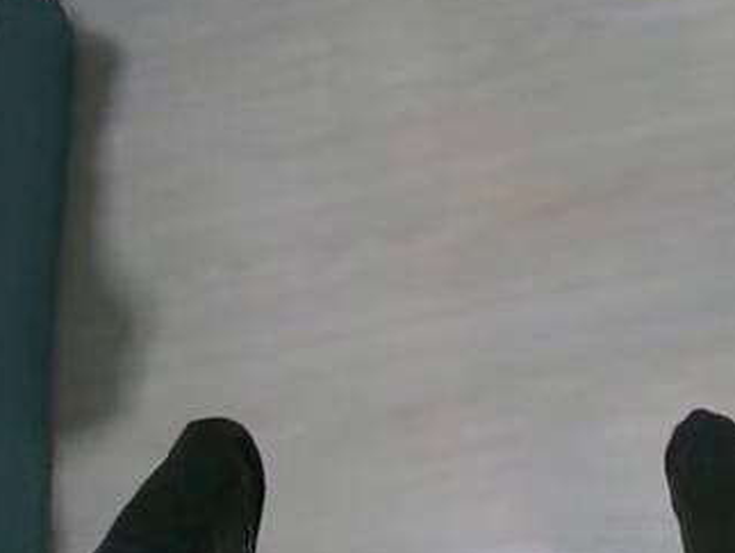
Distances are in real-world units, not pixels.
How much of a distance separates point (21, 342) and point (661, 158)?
0.628 m

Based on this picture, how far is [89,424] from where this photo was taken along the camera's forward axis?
89.5 cm

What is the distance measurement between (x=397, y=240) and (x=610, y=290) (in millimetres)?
217

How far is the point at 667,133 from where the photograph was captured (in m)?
0.942

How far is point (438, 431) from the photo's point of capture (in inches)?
32.55

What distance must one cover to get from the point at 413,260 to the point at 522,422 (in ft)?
0.662

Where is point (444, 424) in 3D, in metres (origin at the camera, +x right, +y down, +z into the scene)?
(0.069, 0.134, 0.830)

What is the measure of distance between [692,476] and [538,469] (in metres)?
0.721

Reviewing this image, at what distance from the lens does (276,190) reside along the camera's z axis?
1004 mm

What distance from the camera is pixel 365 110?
103.9 centimetres

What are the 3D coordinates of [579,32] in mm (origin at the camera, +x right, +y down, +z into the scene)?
(233, -266, 1039)

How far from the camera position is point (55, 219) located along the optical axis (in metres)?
0.953

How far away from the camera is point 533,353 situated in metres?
0.846

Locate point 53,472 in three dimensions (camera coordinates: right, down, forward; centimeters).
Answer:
(-29.5, 18.5, 86.8)

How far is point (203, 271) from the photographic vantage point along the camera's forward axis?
0.966 meters

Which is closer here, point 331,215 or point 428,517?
point 428,517

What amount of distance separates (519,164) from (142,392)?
0.440 m

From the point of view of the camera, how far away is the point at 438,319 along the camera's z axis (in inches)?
34.76

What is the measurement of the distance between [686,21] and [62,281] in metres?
0.722
